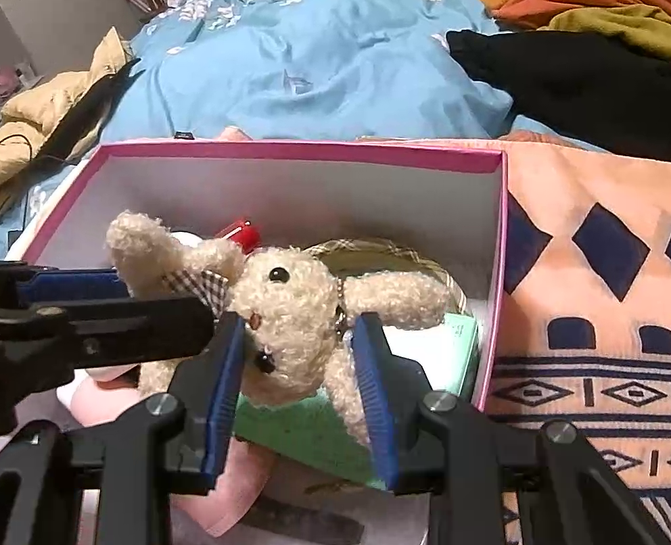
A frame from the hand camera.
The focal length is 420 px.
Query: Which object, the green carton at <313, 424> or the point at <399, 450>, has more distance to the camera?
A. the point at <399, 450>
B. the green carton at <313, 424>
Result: B
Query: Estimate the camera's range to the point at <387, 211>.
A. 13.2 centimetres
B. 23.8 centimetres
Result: B
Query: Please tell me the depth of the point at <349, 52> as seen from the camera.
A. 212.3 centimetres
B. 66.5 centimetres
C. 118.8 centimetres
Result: B
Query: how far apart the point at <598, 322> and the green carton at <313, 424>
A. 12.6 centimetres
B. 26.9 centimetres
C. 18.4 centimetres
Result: C
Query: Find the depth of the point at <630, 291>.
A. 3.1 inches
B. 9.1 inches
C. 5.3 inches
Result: B
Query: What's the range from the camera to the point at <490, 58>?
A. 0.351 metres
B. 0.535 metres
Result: B
